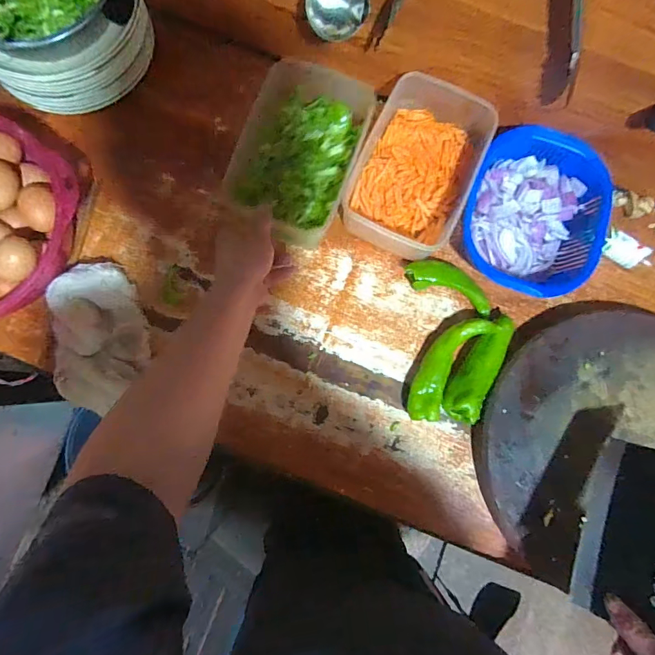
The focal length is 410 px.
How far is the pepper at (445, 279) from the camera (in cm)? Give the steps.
Opposite edges: (404, 268), (489, 301)
Actual size ≈ 12.5 cm
Size in the image = √((489 - 404)² + (301 - 268)²) = 91 px
Depth = focal length · actual size / size in the image = 410 · 12.5 / 91 = 56.3 cm
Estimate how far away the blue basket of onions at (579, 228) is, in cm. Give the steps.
Opposite edges: (566, 133), (514, 291)
Actual size ≈ 22.6 cm
Size in the image = √((566 - 514)² + (291 - 133)²) = 166 px
Depth = focal length · actual size / size in the image = 410 · 22.6 / 166 = 55.8 cm
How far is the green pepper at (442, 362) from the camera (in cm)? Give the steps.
Opposite edges: (474, 318), (412, 420)
Actual size ≈ 15.6 cm
Size in the image = √((474 - 412)² + (420 - 318)²) = 119 px
Depth = focal length · actual size / size in the image = 410 · 15.6 / 119 = 53.7 cm
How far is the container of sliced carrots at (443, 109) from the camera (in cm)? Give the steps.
Opposite edges: (452, 85), (382, 249)
Actual size ≈ 24.5 cm
Size in the image = √((452 - 382)² + (249 - 85)²) = 178 px
Depth = focal length · actual size / size in the image = 410 · 24.5 / 178 = 56.4 cm
